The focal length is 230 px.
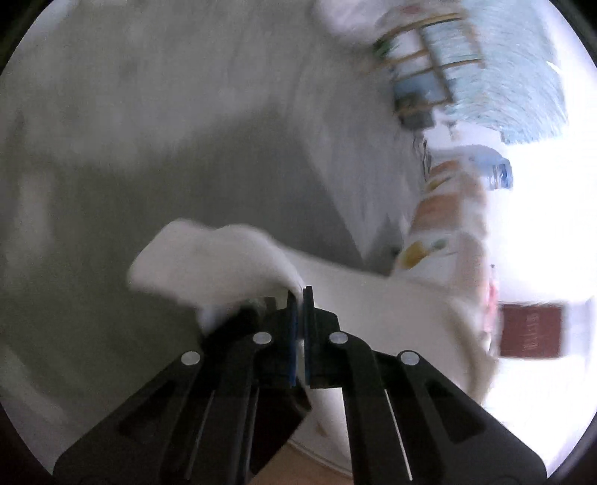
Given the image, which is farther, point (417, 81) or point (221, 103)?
point (417, 81)

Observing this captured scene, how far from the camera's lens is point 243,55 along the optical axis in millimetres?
432

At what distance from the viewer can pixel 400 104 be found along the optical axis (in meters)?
1.187

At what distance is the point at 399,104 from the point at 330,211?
1.100 metres

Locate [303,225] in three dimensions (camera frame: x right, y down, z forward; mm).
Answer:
(7, -29, 549)

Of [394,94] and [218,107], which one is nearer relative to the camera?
[218,107]

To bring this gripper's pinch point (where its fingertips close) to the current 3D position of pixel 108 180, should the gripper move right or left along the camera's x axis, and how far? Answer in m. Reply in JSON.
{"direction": "left", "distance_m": 0.296}

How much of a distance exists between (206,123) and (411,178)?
1069 millimetres

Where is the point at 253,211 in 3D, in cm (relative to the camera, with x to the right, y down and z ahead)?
(-9.5, -5.3, 45.1)

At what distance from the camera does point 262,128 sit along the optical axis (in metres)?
0.473

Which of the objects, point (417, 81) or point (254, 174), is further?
point (417, 81)

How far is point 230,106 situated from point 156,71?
18.7 centimetres

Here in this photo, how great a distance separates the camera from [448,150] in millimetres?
1535

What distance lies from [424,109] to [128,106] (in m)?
1.392

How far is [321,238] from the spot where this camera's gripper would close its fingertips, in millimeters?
461

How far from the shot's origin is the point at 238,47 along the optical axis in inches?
16.65

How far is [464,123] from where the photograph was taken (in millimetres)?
1269

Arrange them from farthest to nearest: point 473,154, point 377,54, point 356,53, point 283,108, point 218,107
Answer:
point 473,154 → point 377,54 → point 356,53 → point 283,108 → point 218,107

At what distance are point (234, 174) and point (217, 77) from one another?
0.775 ft

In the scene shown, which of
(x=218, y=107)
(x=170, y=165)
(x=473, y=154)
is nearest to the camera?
(x=170, y=165)

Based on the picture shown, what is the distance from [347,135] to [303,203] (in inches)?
13.33

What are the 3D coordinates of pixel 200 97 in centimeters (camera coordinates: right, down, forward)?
(-20.0, -28.0, 36.4)

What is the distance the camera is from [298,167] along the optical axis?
543 millimetres

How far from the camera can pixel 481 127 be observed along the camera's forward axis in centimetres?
119.5

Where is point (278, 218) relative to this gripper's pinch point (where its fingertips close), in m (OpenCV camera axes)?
(-0.049, -0.076, 0.365)

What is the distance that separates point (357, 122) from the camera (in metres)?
0.764
